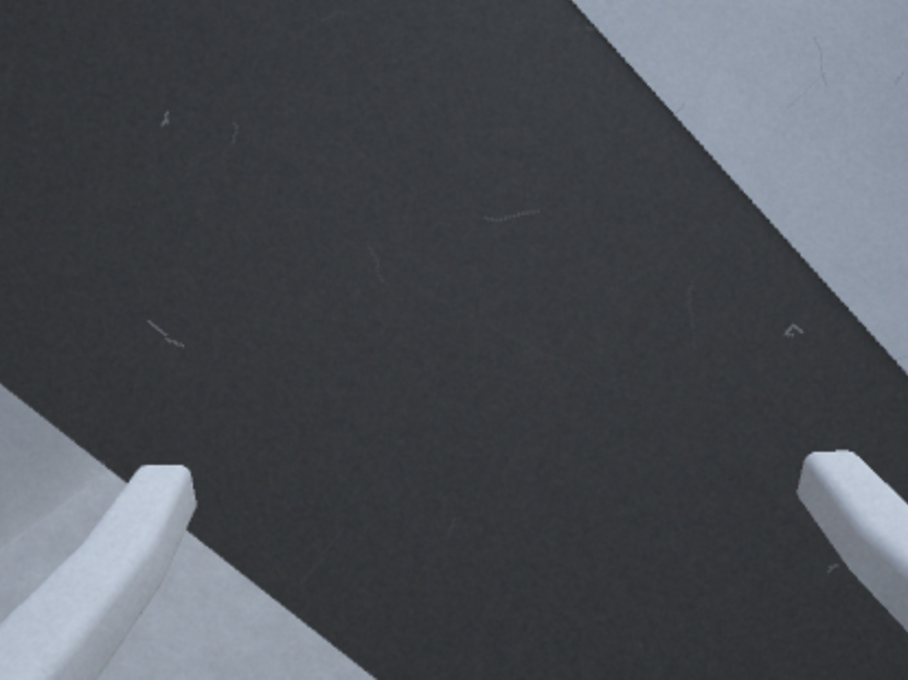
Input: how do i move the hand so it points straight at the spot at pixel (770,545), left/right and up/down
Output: right by 88 mm, then down by 74 mm
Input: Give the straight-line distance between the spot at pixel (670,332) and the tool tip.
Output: ~102 mm
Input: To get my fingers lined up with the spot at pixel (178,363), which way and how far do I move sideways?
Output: left by 90 mm
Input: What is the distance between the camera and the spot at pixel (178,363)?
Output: ~226 mm
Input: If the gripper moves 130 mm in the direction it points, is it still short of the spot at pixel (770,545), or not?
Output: no
